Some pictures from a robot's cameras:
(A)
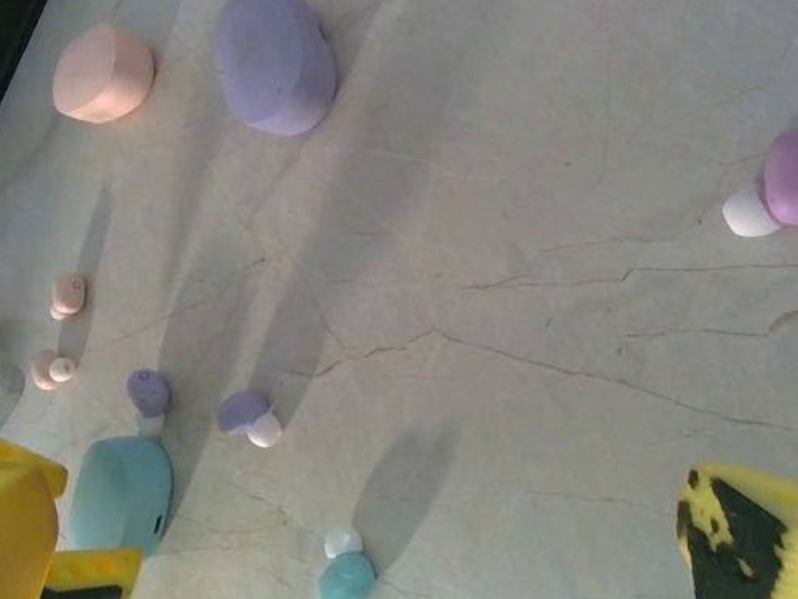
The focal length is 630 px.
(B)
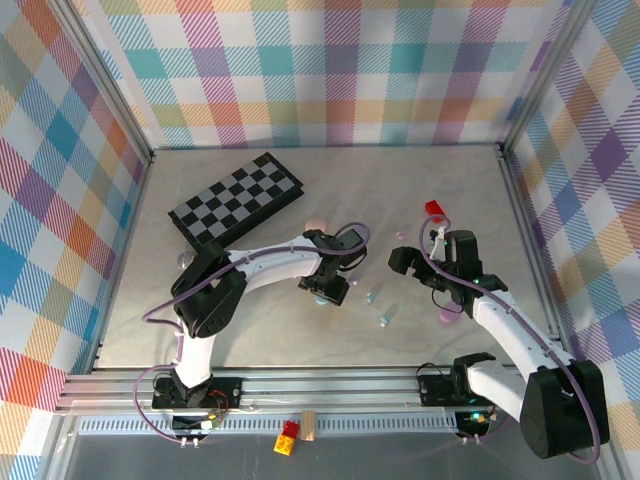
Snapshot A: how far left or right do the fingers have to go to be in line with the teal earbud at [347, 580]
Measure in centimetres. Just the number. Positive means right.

-0.4

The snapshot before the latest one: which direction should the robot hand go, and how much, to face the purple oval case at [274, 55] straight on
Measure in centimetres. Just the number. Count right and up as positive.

[-3.0, 4.0]

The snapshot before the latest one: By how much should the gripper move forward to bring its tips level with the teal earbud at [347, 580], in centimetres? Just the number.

6.5

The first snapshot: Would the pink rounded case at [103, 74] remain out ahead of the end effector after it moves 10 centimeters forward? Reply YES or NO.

YES

